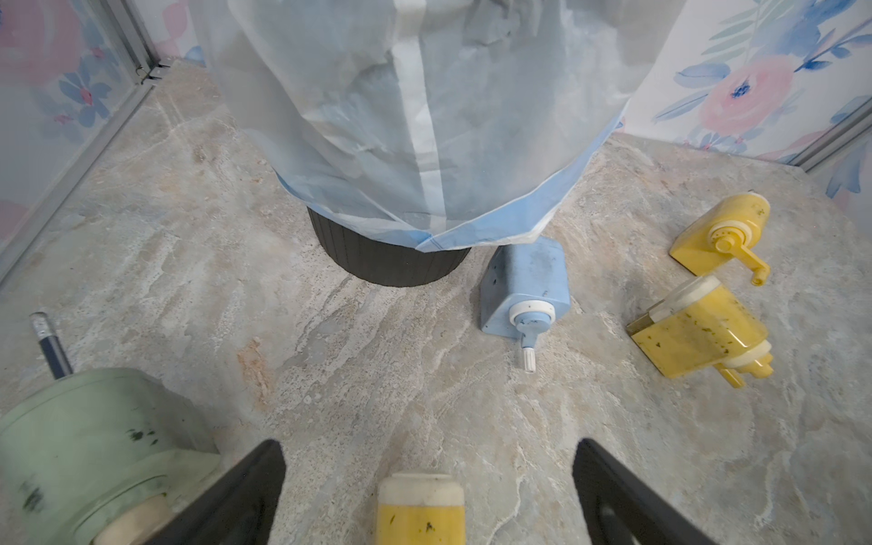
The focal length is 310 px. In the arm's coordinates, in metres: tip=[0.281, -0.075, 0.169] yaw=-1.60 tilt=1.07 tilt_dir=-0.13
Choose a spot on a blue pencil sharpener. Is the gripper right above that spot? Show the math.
Blue pencil sharpener: at (525, 282)
Going straight down, the gripper lands at: (390, 476)
Gap right in the picture ≈ 0.091 m
Gap up in the picture ≈ 0.119 m
Picture right, in the arm's axes = (cos(yaw), sin(yaw)) = (cos(-1.60), sin(-1.60)) = (-0.029, -1.000)
Picture up, in the arm's axes = (-sin(yaw), cos(yaw)) = (1.000, -0.029)
Move = gap right × picture right + gap up × picture up = 0.091 × (-0.029, -1.000) + 0.119 × (1.000, -0.029) = (0.116, -0.094) m
New position = tip + move = (0.281, -0.075) + (0.116, -0.094) = (0.397, -0.169) m
Distance to move = √(0.116² + (-0.094)²) = 0.149 m
Lined up (within 0.02 m)? 0.149 ≥ 0.02, so no
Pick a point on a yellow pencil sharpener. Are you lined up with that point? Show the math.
Yellow pencil sharpener: at (697, 330)
Going straight down, the gripper lands at: (390, 476)
Gap right in the picture ≈ 0.258 m
Gap up in the picture ≈ 0.103 m
Picture right, in the arm's axes = (cos(yaw), sin(yaw)) = (cos(-1.60), sin(-1.60)) = (-0.029, -1.000)
Picture up, in the arm's axes = (-sin(yaw), cos(yaw)) = (1.000, -0.029)
Move = gap right × picture right + gap up × picture up = 0.258 × (-0.029, -1.000) + 0.103 × (1.000, -0.029) = (0.096, -0.261) m
New position = tip + move = (0.281, -0.075) + (0.096, -0.261) = (0.377, -0.336) m
Distance to move = √(0.096² + (-0.261)²) = 0.278 m
Lined up (within 0.02 m)? 0.278 ≥ 0.02, so no
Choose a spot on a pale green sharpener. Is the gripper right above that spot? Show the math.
Pale green sharpener: at (107, 441)
Going straight down, the gripper lands at: (390, 476)
Gap right in the picture ≈ -0.137 m
Gap up in the picture ≈ 0.008 m
Picture right, in the arm's axes = (cos(yaw), sin(yaw)) = (cos(-1.60), sin(-1.60)) = (-0.029, -1.000)
Picture up, in the arm's axes = (-sin(yaw), cos(yaw)) = (1.000, -0.029)
Move = gap right × picture right + gap up × picture up = -0.137 × (-0.029, -1.000) + 0.008 × (1.000, -0.029) = (0.012, 0.137) m
New position = tip + move = (0.281, -0.075) + (0.012, 0.137) = (0.293, 0.062) m
Distance to move = √(0.012² + 0.137²) = 0.138 m
Lined up (within 0.02 m)? 0.138 ≥ 0.02, so no
